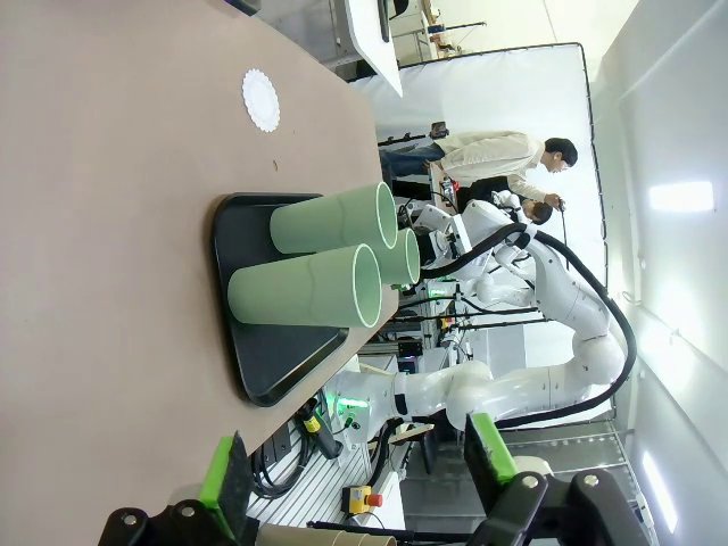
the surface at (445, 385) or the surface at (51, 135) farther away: surface at (445, 385)
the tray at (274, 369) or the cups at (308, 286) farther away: tray
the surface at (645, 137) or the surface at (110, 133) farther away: surface at (645, 137)
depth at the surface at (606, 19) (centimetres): 333.5
